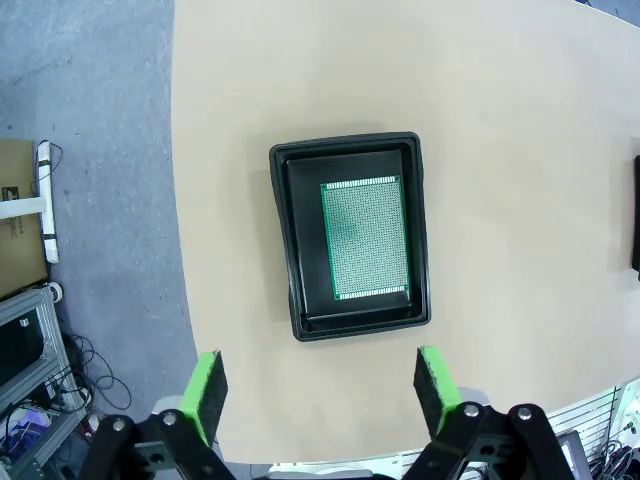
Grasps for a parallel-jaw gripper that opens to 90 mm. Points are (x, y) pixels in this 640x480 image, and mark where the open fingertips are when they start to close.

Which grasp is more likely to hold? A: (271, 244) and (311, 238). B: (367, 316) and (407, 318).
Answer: A

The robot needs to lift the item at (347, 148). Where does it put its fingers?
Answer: [[274, 246], [308, 242]]

